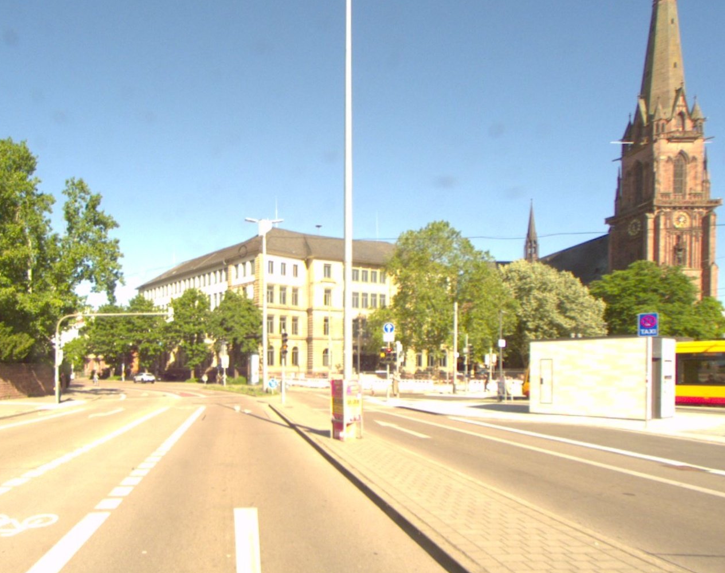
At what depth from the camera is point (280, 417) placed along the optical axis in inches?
717

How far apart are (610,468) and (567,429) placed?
6927 millimetres

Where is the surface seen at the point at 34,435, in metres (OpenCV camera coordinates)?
(-9.40, 4.12, 12.91)

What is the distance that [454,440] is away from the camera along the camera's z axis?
13374mm

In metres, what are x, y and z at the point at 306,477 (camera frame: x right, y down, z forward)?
(-0.87, 3.01, 8.02)

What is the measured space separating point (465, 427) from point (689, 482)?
27.1 ft

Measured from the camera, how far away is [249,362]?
7582cm

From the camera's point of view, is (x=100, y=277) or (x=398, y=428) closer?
(x=398, y=428)

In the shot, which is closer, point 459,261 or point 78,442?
point 78,442

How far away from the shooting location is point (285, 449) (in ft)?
35.9

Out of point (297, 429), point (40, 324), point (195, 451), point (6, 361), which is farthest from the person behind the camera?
point (40, 324)

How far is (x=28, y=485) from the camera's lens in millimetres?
6860

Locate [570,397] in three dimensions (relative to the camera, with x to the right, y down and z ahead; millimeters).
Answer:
(7242, 4176, 20993)

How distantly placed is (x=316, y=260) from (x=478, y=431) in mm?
67437

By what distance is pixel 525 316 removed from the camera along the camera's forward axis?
76.2 metres

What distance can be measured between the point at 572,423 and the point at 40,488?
54.7ft

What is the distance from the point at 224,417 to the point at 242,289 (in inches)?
2084

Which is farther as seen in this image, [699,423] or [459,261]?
[459,261]

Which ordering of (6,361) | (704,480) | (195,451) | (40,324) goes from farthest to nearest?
1. (40,324)
2. (6,361)
3. (195,451)
4. (704,480)

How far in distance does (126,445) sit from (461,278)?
193 ft

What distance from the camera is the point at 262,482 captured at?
7.53 m

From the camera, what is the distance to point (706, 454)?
41.4ft

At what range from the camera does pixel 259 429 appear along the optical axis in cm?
1491
